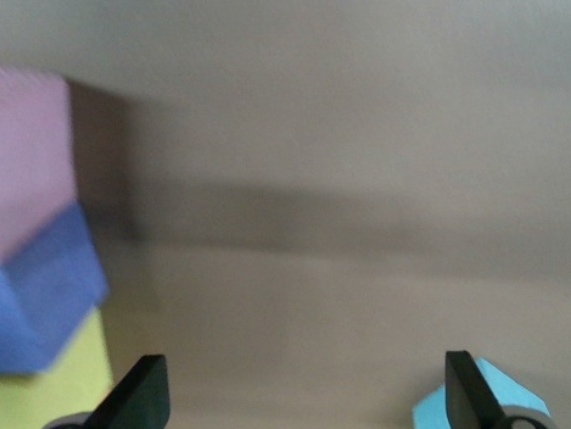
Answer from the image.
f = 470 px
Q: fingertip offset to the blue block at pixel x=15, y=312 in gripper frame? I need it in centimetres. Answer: left by 12.5 centimetres, then up by 0.3 centimetres, then forward by 3.5 centimetres
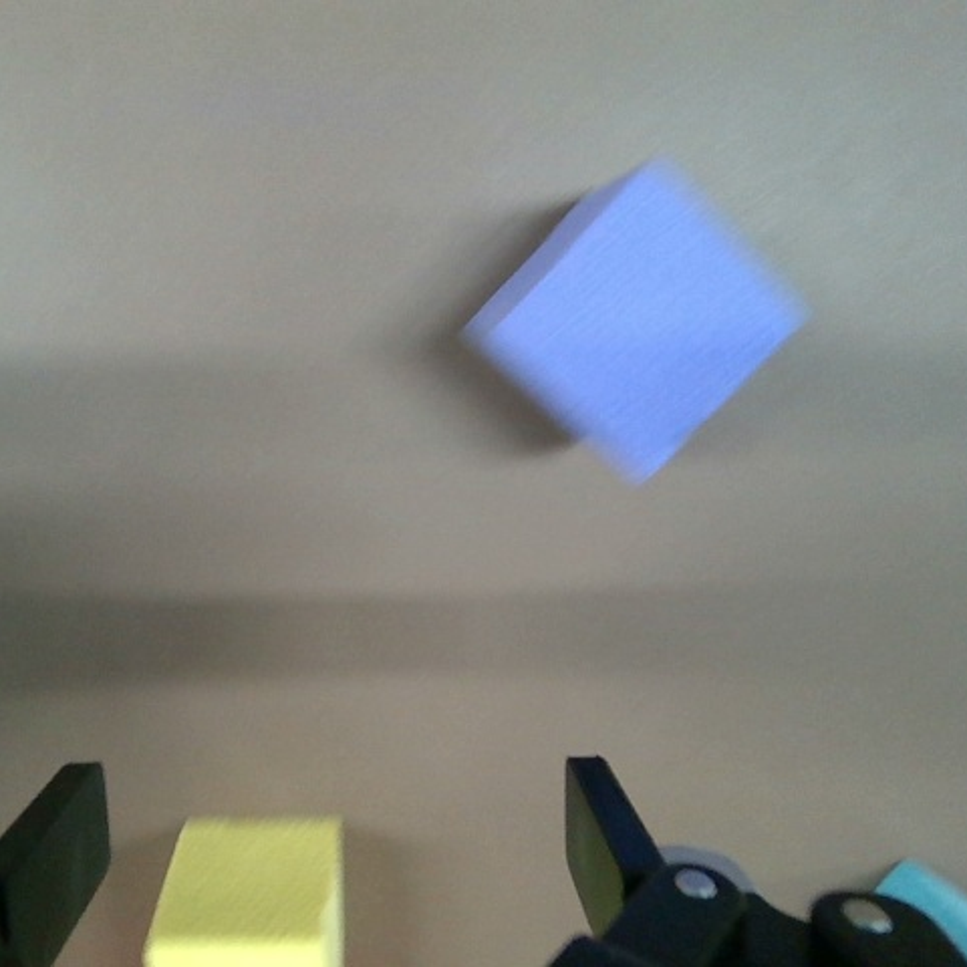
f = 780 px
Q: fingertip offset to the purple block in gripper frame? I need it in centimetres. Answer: right by 7.7 centimetres, then up by 10.0 centimetres, then forward by 4.9 centimetres
